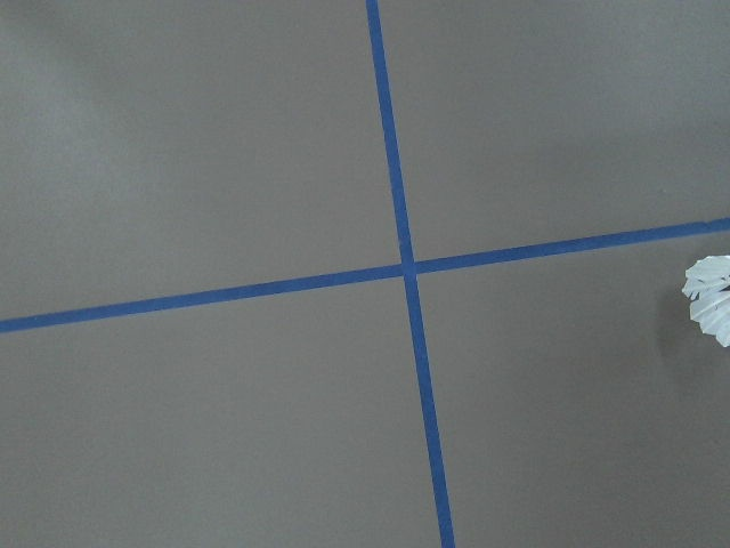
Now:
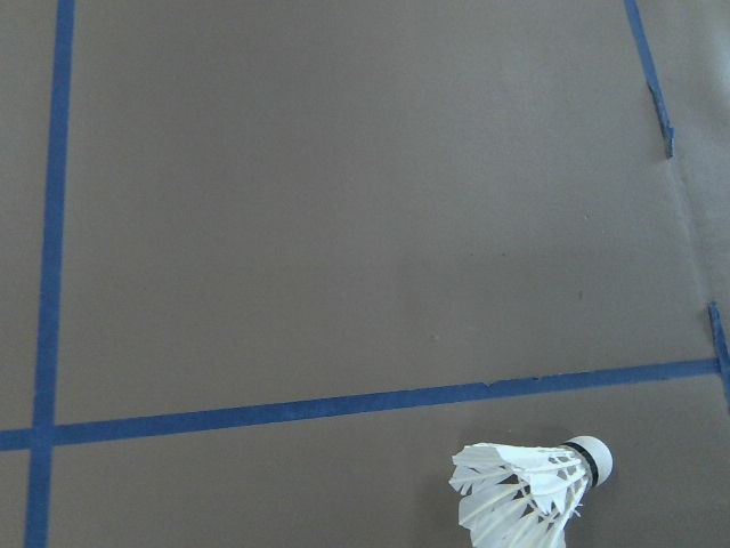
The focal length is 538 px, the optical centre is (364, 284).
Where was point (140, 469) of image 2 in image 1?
[471, 286]
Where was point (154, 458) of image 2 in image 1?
[478, 279]
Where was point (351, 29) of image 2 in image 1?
out of view
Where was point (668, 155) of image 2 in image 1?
out of view
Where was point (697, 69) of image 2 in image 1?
out of view
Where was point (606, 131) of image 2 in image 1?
out of view
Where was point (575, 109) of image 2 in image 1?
out of view
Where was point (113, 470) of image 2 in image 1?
[455, 287]
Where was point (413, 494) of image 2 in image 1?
[652, 299]
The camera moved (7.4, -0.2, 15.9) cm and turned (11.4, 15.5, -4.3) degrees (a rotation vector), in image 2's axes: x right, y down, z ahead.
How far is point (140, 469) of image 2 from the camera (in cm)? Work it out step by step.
In image 1: (471, 286)
Lens distortion: small
Corrected for the turn = (471, 286) rotated by (-11.4, -15.5, 4.3) degrees = (320, 397)
Shift in x = 320 - 140 = 180 px
Pixels from centre = 320 - 364 = -44 px
Depth = (focal length * move right - pixels from centre * move ahead) / shift = (538 * 7.4 - (-44) * 15.9) / 180 = (3981.2 - (-699.6)) / 180 = 4680.8 / 180 = 26.0 cm
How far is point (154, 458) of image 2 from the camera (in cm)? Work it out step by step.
In image 1: (478, 279)
Lens distortion: small
Corrected for the turn = (478, 279) rotated by (-11.4, -15.5, 4.3) degrees = (327, 390)
Shift in x = 327 - 154 = 173 px
Pixels from centre = 327 - 364 = -37 px
Depth = (focal length * move right - pixels from centre * move ahead) / shift = (538 * 7.4 - (-37) * 15.9) / 173 = (3981.2 - (-588.3)) / 173 = 4569.5 / 173 = 26.4 cm
